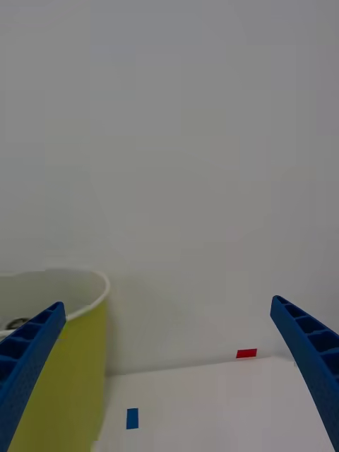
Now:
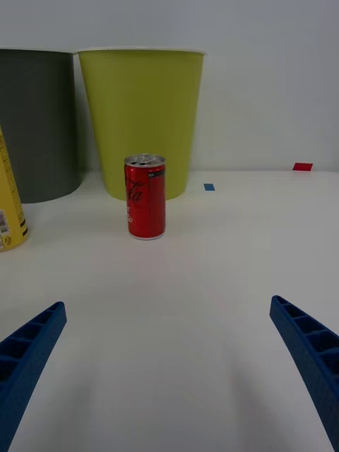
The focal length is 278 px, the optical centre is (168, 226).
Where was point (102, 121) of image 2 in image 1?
out of view
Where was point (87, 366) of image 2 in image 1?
out of view
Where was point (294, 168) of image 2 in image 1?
[237, 356]
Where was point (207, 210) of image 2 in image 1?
out of view
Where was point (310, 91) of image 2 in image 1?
[238, 283]
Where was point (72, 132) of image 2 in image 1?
out of view
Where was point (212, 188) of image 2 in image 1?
[136, 422]
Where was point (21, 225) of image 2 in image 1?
out of view
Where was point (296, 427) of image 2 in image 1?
out of view
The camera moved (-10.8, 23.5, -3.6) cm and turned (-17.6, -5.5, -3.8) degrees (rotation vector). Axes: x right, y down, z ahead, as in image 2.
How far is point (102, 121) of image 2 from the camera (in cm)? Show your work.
Match in image 1: out of view, so can't triangulate
Depth by eye: about 42.8 cm
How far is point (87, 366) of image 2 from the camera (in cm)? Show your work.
Match in image 1: out of view, so can't triangulate
Depth by eye: about 21.5 cm
